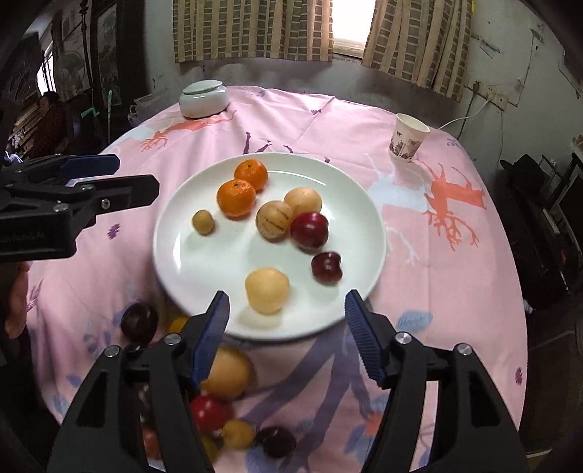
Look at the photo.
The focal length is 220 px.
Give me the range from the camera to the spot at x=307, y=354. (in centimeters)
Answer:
Approximately 18.0 centimeters
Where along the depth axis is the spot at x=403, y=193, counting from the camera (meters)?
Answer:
Approximately 0.316 meters
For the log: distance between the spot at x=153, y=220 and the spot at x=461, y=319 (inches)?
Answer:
Approximately 16.1 inches
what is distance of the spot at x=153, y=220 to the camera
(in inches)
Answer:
Approximately 10.6 inches
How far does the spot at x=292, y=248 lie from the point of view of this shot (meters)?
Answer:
Approximately 0.243 meters
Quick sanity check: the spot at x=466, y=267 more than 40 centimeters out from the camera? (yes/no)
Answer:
No
